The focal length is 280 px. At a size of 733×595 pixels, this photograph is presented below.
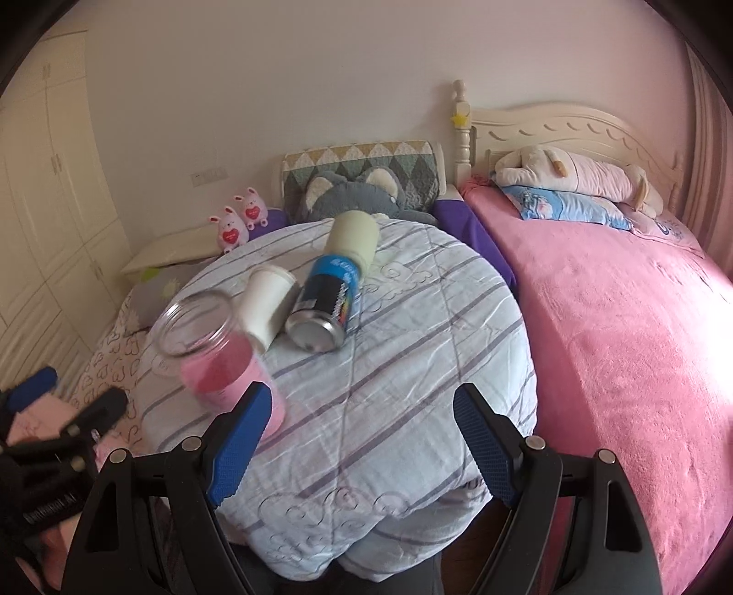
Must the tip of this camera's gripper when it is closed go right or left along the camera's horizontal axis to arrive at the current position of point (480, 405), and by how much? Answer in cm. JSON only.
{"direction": "right", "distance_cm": 4.3}

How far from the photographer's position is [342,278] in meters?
0.324

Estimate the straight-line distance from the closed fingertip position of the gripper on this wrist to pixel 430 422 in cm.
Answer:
12.7

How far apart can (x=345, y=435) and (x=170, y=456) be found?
0.591 feet

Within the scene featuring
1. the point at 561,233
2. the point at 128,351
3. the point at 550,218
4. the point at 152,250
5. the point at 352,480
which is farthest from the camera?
the point at 152,250

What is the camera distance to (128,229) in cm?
148.5

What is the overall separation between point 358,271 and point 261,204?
0.826 meters

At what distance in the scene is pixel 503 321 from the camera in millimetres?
312

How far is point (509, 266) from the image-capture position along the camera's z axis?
65.9 cm

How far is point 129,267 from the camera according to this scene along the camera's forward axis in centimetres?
127.4

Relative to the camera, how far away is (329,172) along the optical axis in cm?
102.1

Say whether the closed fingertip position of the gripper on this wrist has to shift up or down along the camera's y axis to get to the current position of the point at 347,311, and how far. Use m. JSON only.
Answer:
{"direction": "up", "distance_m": 0.039}

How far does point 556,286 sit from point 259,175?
1.388 metres

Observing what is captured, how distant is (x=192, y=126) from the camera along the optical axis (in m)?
1.064

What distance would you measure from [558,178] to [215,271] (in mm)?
1241

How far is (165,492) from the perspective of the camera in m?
0.058

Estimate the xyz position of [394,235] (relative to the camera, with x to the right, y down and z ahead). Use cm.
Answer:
(6.0, -14.0, 49.5)

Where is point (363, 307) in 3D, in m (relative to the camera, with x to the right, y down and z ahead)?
(0.004, -0.007, 0.356)

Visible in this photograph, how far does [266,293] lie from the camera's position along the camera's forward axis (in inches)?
12.32

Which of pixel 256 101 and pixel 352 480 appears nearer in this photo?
pixel 352 480

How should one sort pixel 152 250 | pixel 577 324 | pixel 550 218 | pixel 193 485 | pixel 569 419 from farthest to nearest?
pixel 152 250
pixel 550 218
pixel 577 324
pixel 569 419
pixel 193 485

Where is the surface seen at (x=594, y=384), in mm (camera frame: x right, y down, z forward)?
(424, 128, 369)

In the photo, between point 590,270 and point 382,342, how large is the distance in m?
0.710

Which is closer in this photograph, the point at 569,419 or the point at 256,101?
the point at 569,419

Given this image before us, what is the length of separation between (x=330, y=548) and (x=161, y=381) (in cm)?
27.9

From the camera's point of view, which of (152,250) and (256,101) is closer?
(256,101)

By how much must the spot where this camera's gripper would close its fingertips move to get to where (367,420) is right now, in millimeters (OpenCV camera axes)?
(4, 57, 107)
